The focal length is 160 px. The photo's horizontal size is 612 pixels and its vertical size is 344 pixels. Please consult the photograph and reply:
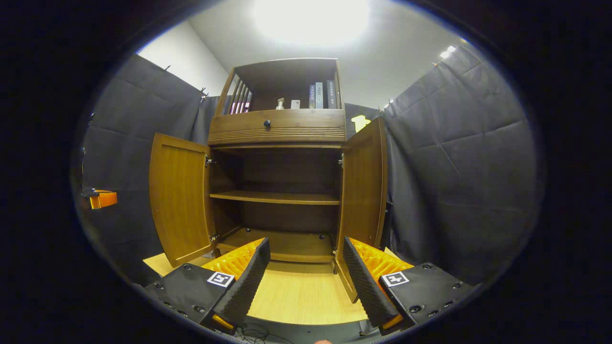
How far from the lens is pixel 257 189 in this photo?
83.1 centimetres

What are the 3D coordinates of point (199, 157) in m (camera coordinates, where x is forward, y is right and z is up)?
(0.442, -0.382, 0.073)

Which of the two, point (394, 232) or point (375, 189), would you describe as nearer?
point (375, 189)

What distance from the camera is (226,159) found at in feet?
2.067

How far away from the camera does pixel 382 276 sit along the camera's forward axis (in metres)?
0.064

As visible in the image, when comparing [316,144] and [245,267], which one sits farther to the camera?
[316,144]

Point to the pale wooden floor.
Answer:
(301, 298)

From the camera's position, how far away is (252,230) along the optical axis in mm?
790

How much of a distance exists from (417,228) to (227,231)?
3.608ft

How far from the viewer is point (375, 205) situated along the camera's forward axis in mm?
256

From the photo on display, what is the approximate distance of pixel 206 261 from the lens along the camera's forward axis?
1.548 feet

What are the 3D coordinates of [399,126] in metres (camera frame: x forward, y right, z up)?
(1.052, 0.764, 0.460)

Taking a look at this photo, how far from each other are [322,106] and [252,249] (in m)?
0.718

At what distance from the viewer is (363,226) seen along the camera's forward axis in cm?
30.0

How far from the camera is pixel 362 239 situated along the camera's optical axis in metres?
0.296

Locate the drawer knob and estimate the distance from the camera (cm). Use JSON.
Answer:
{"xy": [267, 123], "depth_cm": 47.6}

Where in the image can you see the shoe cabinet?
(279, 157)

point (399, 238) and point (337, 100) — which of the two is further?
point (399, 238)

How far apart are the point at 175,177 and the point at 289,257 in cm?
51.8

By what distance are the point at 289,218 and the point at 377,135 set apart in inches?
30.43

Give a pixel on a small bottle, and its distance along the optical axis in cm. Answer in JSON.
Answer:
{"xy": [280, 103], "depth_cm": 73.1}
